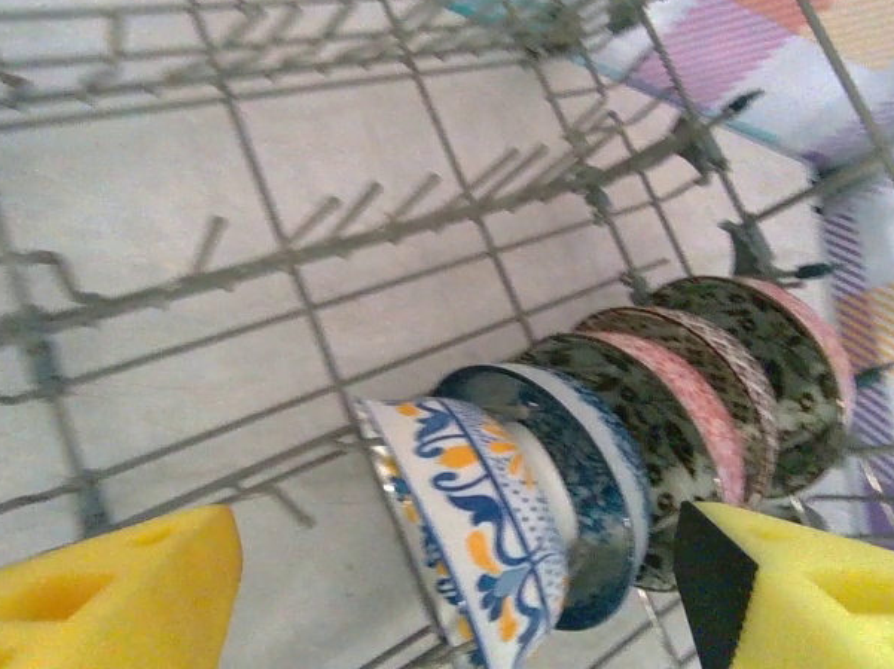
the on-screen vertical direction for getting the leaf-patterned bowl seen at x=595, y=454 to the dish rack seen at x=195, y=60 is up
Pushing the leaf-patterned bowl seen at x=595, y=454 to the dish rack seen at x=195, y=60 moves it, in depth from the camera, farther
Moving the leaf-patterned bowl seen at x=595, y=454 over to the dish rack seen at x=195, y=60 requires a horizontal shift in the frame to the left.
